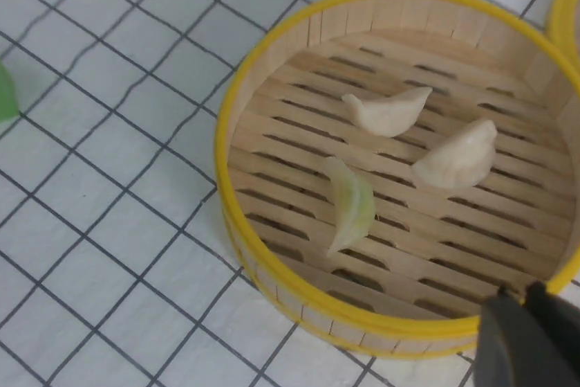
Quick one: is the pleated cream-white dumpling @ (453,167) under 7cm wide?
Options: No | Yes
Yes
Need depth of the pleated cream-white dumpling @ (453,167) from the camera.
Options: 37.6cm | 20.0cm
37.6cm
